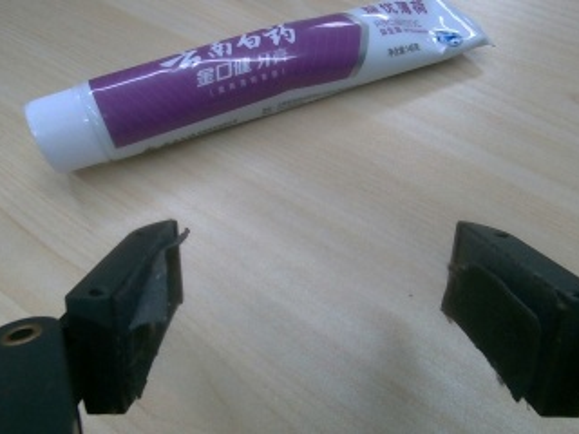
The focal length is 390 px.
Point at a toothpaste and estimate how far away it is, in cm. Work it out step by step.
Position in the image: (248, 76)
Edge pixels: (244, 35), (268, 114)
Span in pixels = √((268 − 244)² + (114 − 35)²) = 83 px
Actual span ≈ 3.2 cm
Depth = focal length × actual span ÷ span in pixels = 390 × 3.2 ÷ 83 = 15.0 cm
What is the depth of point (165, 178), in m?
0.16
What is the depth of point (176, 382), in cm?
12.1
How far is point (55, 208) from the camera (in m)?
0.15
